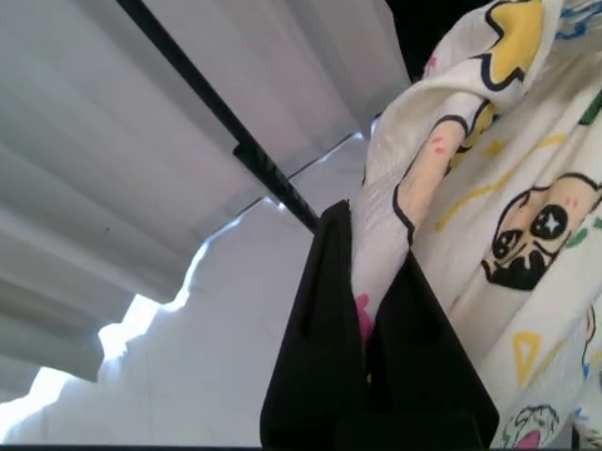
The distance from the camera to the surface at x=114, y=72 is 1104 millimetres.
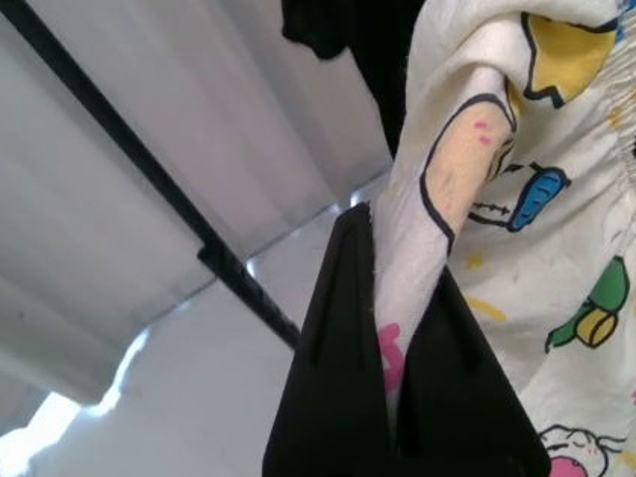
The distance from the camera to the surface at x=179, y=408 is 1404 millimetres.
